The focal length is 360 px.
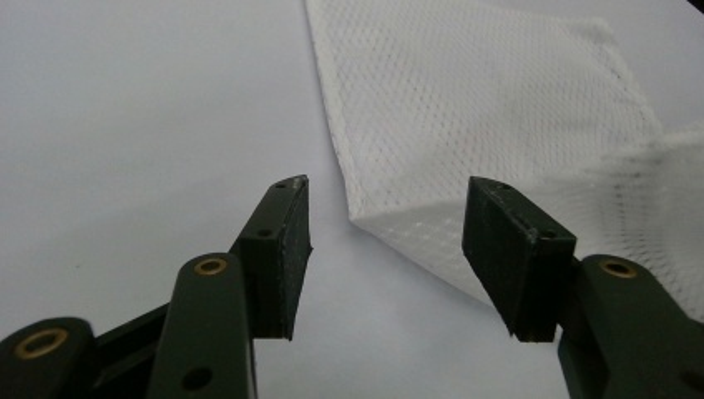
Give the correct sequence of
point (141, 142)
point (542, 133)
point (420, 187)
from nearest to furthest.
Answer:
point (141, 142)
point (420, 187)
point (542, 133)

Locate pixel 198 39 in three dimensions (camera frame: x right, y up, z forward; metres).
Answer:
(-0.088, 0.092, 0.206)

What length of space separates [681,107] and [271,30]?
0.357 meters

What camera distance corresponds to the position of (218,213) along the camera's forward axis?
163 millimetres

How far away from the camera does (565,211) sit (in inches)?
8.58

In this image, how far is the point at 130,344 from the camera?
0.066 meters

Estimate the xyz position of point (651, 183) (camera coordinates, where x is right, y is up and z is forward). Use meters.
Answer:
(0.189, 0.009, 0.224)

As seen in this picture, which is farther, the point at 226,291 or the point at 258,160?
the point at 258,160

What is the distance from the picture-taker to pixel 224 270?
0.069 m

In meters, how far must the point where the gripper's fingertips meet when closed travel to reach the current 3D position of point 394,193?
0.081

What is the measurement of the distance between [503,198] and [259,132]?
137 mm

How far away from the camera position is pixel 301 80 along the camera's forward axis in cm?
21.3

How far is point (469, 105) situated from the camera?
0.241 m

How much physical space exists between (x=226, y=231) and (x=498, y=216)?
118mm

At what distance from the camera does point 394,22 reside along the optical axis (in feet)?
0.857

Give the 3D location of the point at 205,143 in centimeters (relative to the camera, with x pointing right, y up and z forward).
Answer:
(-7.2, 2.7, 17.8)

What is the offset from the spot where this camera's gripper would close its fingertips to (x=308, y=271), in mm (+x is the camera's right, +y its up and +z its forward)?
(-30, -26, 49)

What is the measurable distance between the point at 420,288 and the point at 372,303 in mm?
26

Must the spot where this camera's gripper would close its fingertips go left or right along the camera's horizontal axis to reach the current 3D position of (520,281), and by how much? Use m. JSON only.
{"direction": "right", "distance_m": 0.025}

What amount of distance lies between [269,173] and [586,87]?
27.0 cm

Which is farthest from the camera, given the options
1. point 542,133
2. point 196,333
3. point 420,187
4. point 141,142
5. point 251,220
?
point 542,133

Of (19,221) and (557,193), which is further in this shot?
(557,193)

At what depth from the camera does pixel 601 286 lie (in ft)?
0.208

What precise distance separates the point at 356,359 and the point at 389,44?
0.661 ft

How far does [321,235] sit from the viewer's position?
171mm

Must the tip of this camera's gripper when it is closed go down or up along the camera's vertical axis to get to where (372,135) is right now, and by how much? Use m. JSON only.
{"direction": "up", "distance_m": 0.043}

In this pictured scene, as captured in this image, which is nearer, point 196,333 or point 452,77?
point 196,333
